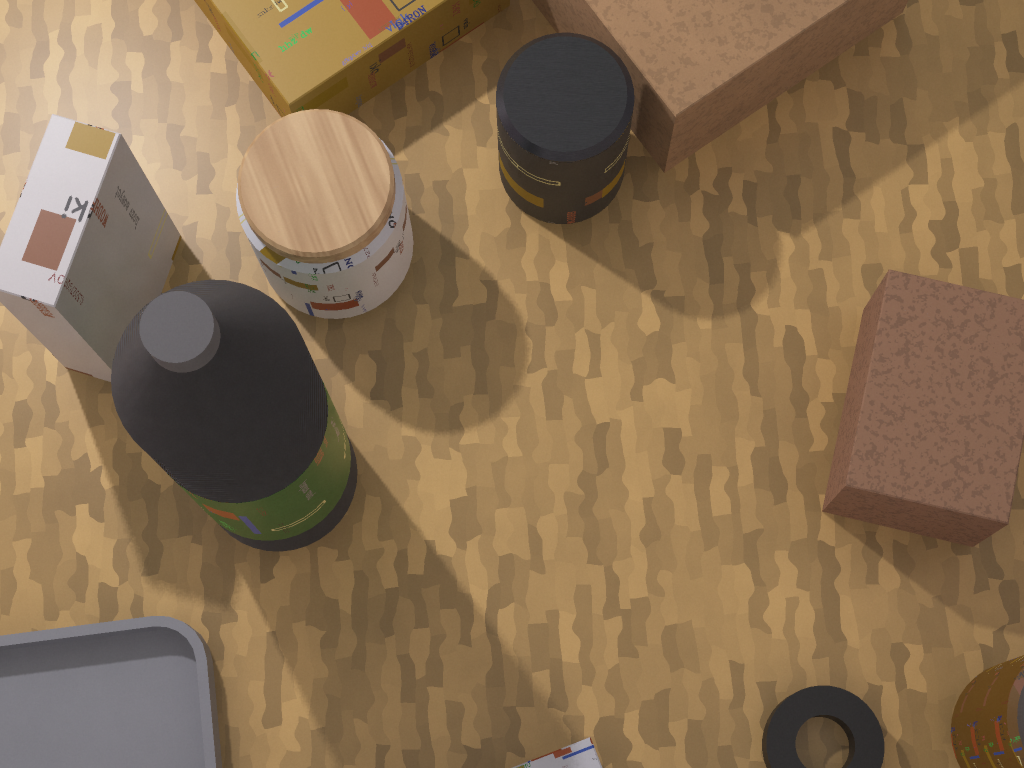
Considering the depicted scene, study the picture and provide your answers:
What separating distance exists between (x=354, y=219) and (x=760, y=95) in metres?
0.264

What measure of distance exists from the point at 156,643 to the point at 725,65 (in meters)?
0.446

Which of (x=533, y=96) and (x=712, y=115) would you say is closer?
(x=533, y=96)

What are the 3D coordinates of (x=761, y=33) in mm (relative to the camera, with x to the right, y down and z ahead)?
(137, -192, 1000)

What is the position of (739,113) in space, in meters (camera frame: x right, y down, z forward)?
(0.133, -0.158, 1.064)

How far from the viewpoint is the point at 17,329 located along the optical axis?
1.056 metres

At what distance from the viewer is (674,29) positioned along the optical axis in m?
1.001

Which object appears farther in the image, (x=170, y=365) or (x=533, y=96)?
(x=533, y=96)

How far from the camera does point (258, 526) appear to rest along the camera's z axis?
939mm

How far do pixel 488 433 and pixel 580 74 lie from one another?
21.0 cm

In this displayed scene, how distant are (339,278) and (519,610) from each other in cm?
21.0

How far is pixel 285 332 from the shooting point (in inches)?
31.53

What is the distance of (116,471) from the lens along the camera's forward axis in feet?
3.396

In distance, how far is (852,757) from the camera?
3.204ft

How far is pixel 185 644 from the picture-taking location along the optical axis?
1.008 meters

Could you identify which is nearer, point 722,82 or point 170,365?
point 170,365

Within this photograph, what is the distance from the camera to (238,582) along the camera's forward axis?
3.344ft
